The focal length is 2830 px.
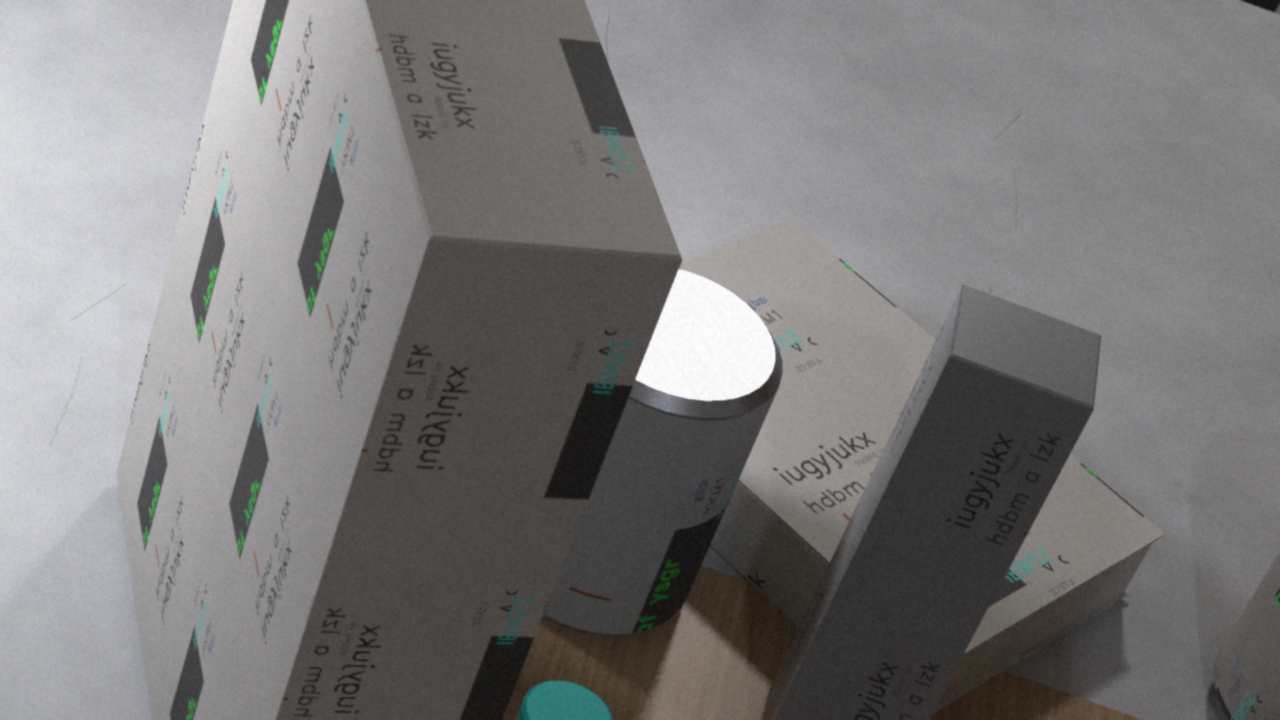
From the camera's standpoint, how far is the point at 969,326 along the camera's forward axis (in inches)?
33.11

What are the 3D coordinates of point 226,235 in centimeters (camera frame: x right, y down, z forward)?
(-12.1, -3.6, 82.6)

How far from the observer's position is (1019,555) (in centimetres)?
101.3

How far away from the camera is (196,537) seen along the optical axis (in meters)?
0.839

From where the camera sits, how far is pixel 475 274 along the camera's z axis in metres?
0.651

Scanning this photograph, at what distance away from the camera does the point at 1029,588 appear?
1.001 meters

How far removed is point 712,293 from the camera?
3.098ft

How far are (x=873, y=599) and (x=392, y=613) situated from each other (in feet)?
0.702

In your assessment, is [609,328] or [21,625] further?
[21,625]

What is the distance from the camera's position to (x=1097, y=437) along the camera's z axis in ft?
3.741

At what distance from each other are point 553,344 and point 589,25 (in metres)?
0.099

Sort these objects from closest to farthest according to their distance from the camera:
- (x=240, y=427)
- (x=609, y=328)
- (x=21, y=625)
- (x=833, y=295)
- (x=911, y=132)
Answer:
(x=609, y=328) → (x=240, y=427) → (x=21, y=625) → (x=833, y=295) → (x=911, y=132)

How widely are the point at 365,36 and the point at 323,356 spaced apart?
0.082 m

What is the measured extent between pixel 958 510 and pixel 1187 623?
0.790 feet

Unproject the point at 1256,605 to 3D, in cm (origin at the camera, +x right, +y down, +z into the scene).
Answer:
(22.0, 8.8, 101.4)

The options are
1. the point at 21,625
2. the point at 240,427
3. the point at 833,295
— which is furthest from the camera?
the point at 833,295

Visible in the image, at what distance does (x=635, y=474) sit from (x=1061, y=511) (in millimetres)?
201

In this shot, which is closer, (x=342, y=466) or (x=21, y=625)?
(x=342, y=466)

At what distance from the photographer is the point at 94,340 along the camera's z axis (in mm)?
1007

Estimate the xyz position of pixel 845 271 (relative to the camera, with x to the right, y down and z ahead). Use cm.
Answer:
(8.1, -3.5, 111.4)

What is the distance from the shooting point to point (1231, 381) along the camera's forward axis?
47.17 inches

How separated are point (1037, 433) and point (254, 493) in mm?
232
